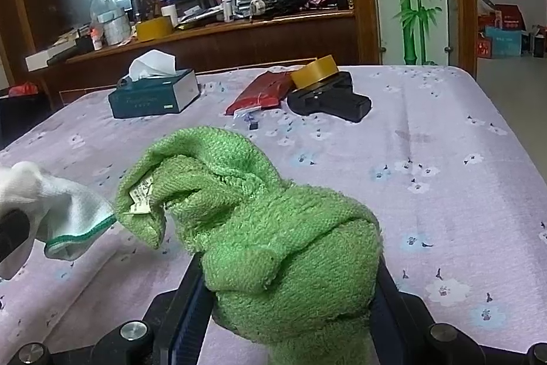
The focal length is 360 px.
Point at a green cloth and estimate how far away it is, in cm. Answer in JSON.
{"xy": [290, 255], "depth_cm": 9.5}
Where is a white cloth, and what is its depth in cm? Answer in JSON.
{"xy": [68, 216], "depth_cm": 18.6}
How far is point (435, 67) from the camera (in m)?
0.60
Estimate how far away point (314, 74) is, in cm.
54.4
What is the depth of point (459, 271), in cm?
21.8
